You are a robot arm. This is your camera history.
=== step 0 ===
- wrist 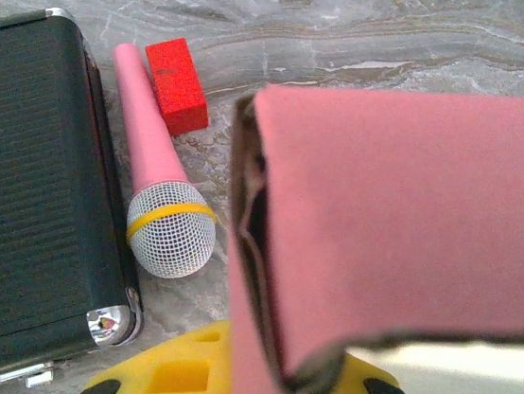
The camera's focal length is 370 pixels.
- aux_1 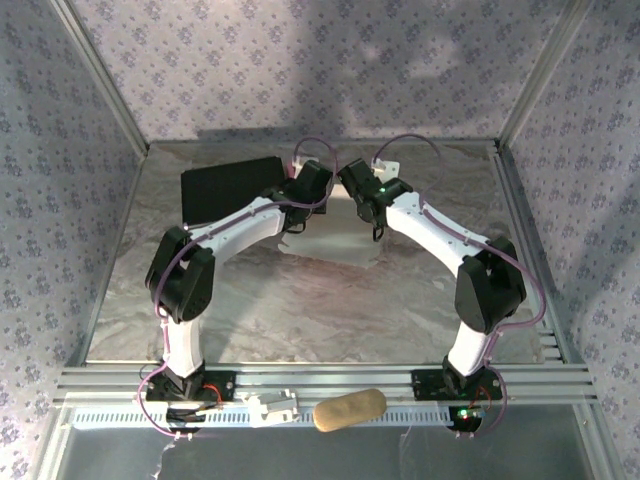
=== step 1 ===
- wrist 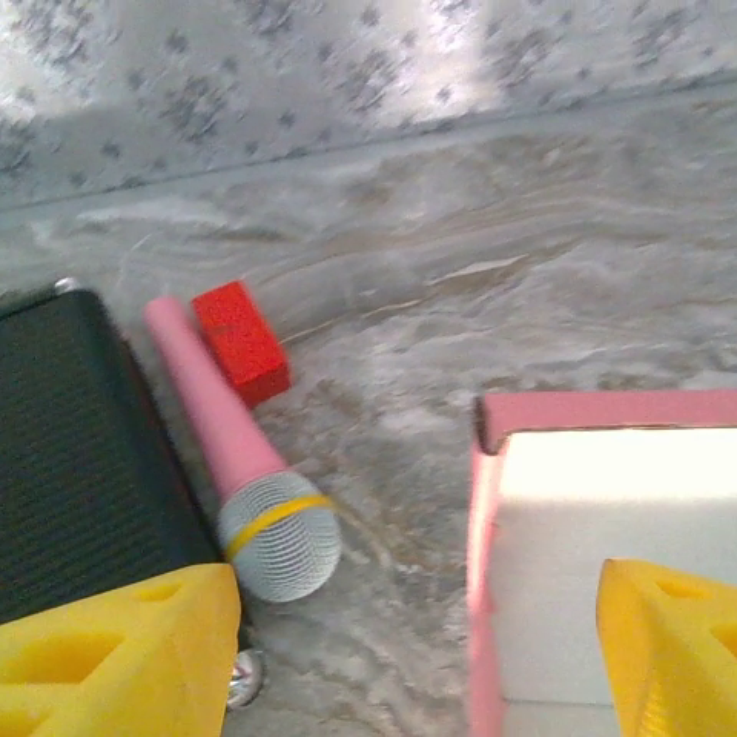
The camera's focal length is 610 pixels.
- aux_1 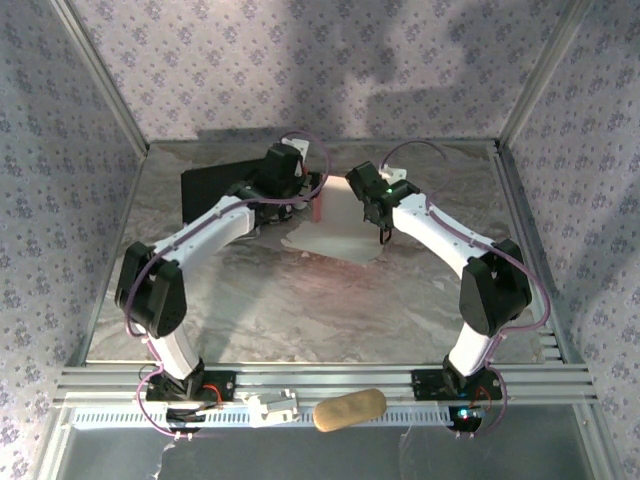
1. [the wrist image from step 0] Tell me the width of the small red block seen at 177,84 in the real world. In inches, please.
1.2 inches
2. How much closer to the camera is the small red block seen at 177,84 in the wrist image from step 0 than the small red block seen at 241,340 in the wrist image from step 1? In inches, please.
2.4 inches
